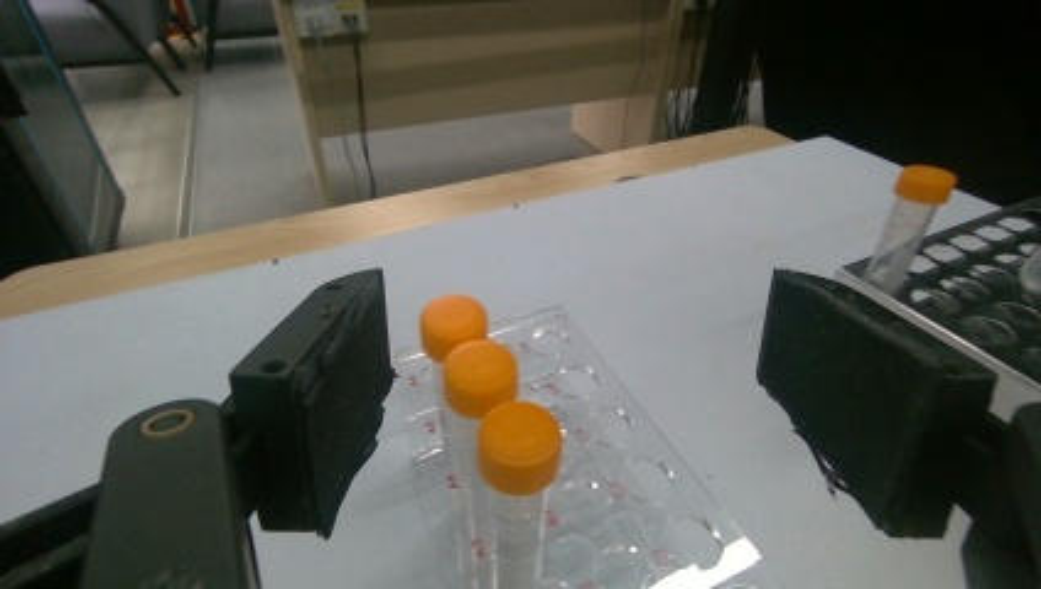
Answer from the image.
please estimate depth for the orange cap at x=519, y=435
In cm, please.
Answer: 12.8
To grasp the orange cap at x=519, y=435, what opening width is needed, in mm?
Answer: 19
